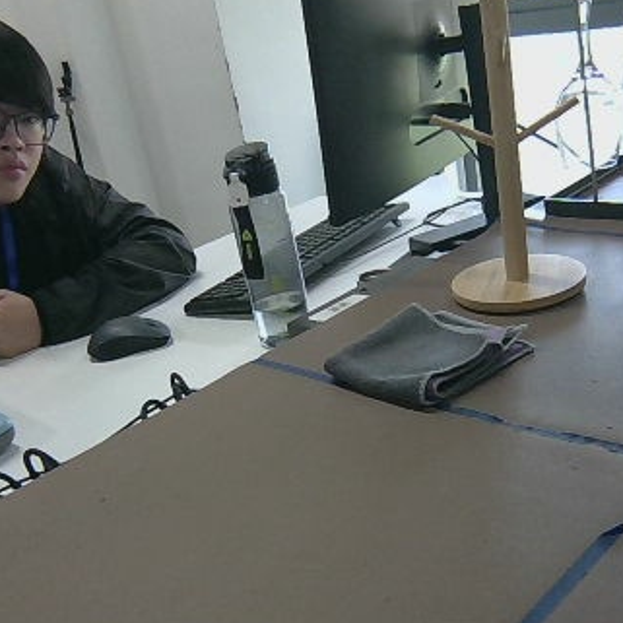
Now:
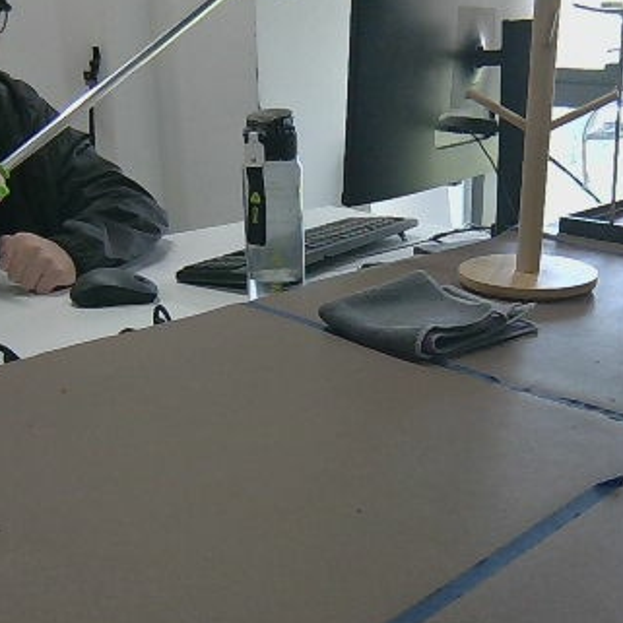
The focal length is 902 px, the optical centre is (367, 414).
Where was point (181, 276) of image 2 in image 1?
[189, 309]
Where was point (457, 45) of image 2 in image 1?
[416, 40]
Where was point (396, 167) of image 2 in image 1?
[378, 171]
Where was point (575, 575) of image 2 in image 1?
out of view
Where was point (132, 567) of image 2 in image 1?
out of view
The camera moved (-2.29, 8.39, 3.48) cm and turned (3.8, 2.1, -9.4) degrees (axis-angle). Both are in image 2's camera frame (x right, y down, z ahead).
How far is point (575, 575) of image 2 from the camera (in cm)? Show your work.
In image 1: out of view, so can't triangulate
Estimated depth ≈ 39.1 cm
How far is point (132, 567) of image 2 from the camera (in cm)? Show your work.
In image 1: out of view, so can't triangulate
Estimated depth ≈ 39.9 cm
